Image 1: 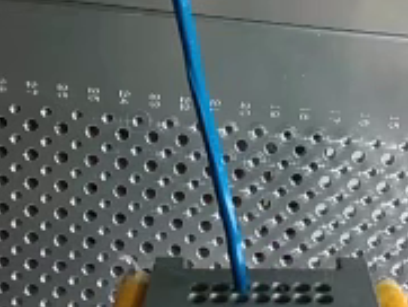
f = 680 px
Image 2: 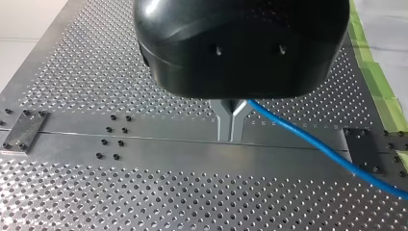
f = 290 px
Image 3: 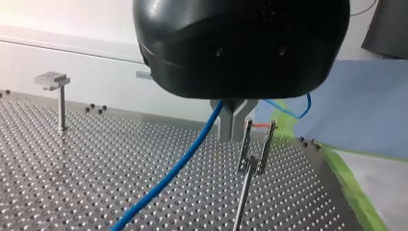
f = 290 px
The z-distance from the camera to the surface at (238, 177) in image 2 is 50.2 centimetres.
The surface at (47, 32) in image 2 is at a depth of 75.9 centimetres.
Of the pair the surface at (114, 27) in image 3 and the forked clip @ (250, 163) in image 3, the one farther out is the surface at (114, 27) in image 3.
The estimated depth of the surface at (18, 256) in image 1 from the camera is 48.6 centimetres.
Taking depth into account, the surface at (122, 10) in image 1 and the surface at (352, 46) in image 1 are 14.8 centimetres apart.
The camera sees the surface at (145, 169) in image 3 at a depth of 50.1 centimetres.
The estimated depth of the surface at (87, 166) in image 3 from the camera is 48.4 centimetres.
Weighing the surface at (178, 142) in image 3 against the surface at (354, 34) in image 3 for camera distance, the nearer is the surface at (178, 142) in image 3.
